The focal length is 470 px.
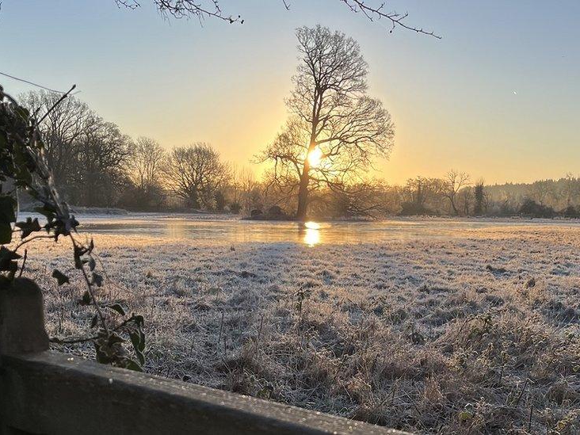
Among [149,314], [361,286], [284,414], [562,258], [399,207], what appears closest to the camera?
[284,414]

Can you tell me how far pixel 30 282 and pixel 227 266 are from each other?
628 cm

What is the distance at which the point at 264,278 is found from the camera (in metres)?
6.55

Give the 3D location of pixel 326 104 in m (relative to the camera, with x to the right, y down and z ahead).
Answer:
(2.29, -6.99, 28.59)

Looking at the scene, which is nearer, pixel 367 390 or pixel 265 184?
pixel 367 390

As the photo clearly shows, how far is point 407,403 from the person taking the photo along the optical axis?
2.82 meters

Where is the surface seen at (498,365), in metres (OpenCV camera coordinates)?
(1.51, 1.07, 3.31)

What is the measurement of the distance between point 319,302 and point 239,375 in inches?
78.1

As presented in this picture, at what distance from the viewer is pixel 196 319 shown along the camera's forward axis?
432 cm

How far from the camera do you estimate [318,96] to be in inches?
1122

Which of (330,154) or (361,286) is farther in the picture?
(330,154)

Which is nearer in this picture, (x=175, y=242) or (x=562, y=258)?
(x=562, y=258)

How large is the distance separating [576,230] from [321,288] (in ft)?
62.0

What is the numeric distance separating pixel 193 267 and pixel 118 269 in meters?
1.09

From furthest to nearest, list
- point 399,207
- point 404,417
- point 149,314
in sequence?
point 399,207 > point 149,314 > point 404,417

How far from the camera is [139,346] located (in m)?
1.60

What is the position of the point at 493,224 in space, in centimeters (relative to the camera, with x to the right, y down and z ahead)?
(1279, 44, 2876)

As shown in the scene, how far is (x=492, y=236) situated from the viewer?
642 inches

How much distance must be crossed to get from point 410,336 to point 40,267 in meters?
5.42

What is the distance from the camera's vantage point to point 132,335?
159 centimetres

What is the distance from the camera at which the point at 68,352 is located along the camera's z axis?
343 cm

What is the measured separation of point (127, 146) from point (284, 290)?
45.1 meters

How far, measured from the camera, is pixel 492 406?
2724 millimetres
